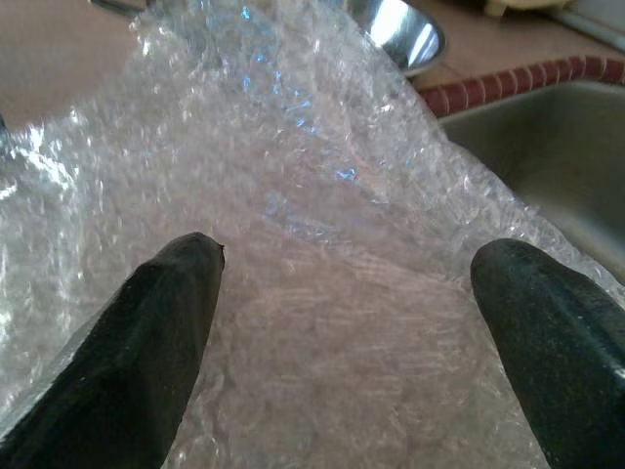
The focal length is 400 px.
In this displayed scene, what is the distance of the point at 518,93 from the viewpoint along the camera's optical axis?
11.41 inches

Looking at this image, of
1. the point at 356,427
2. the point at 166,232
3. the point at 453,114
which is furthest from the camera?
the point at 453,114

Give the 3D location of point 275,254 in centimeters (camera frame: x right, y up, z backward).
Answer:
(-0.9, -0.7, -10.5)

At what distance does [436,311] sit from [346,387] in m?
0.03

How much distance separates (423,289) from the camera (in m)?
0.10

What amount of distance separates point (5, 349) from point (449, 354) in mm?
103

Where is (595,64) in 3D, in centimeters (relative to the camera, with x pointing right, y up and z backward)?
(24.4, 13.9, -33.3)

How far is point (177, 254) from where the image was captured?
0.08 meters

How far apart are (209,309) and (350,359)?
3.5 cm

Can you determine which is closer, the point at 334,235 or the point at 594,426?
the point at 594,426

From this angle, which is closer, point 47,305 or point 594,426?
point 594,426

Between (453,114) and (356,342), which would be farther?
(453,114)

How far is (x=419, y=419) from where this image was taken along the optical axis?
0.09 meters

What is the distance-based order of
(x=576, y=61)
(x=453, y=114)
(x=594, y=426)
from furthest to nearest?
1. (x=576, y=61)
2. (x=453, y=114)
3. (x=594, y=426)

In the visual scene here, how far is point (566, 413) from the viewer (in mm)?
65

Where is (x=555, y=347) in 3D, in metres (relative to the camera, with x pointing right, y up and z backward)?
(0.043, -0.021, -0.067)

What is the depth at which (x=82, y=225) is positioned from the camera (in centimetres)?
10.2

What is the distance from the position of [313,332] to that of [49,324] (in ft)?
0.20

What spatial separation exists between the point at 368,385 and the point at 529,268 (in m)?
0.04

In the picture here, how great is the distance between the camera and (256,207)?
111 millimetres

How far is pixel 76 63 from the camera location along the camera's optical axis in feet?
0.65

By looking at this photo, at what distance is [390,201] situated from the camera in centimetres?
11.5

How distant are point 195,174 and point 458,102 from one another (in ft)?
0.66
